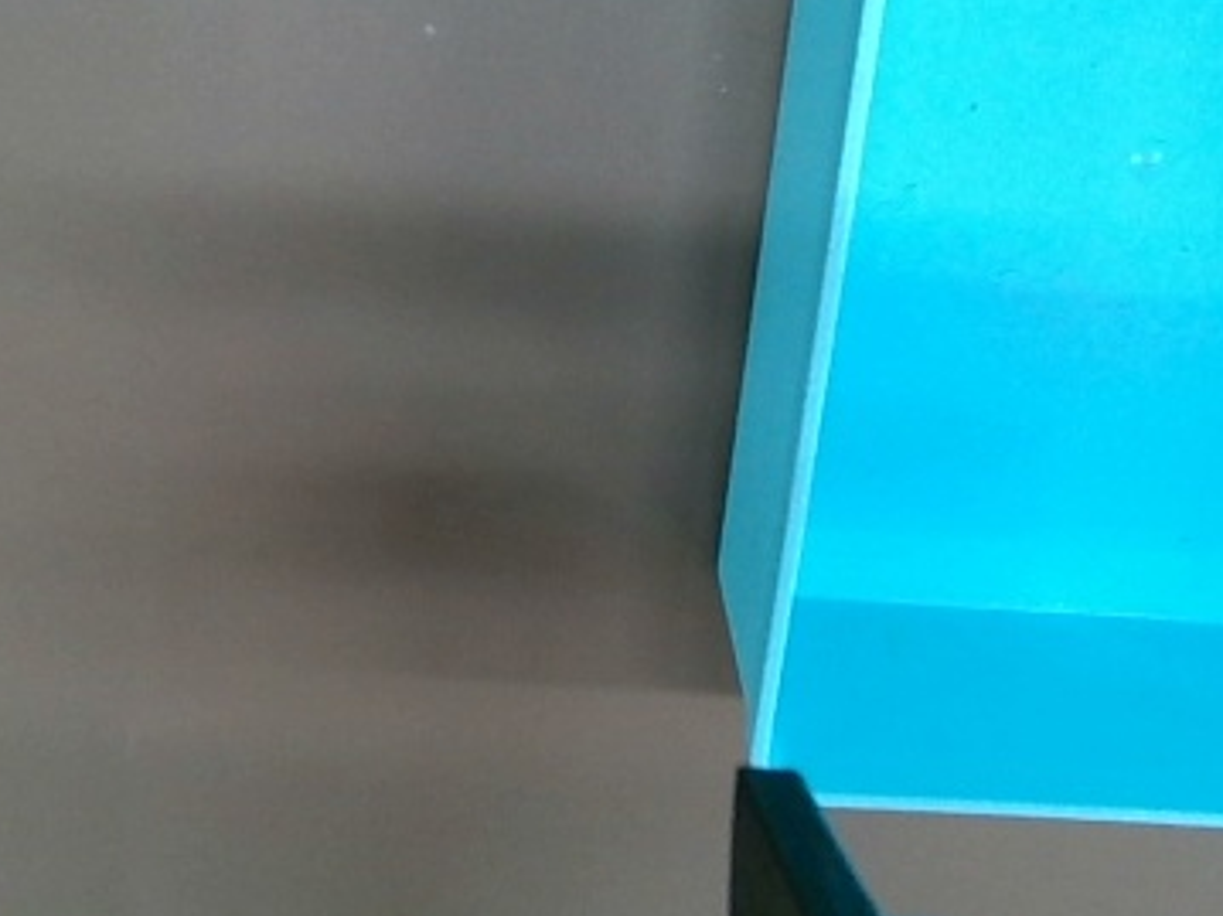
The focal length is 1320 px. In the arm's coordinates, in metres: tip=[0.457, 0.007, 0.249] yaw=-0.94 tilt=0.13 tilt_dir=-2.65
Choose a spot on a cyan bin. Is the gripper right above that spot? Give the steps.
Cyan bin: at (1129, 519)
Where the gripper would land: (415, 320)
Error right in the image ≈ 0.230 m
Error up in the image ≈ -0.068 m
Image right, in the arm's axes = (cos(yaw), sin(yaw)) = (cos(-0.94), sin(-0.94)) = (0.590, -0.808)
Image up, in the arm's axes = (-sin(yaw), cos(yaw)) = (0.808, 0.590)
Move = error right × image right + error up × image up = 0.230 × (0.590, -0.808) + (-0.068) × (0.808, 0.590) = (0.081, -0.226) m
Goal = tip + move = (0.457, 0.007) + (0.081, -0.226) = (0.538, -0.219) m
Distance to move = √(0.081² + (-0.226)²) = 0.240 m
Lined up (within 0.02 m)? 0.240 ≥ 0.02, so no
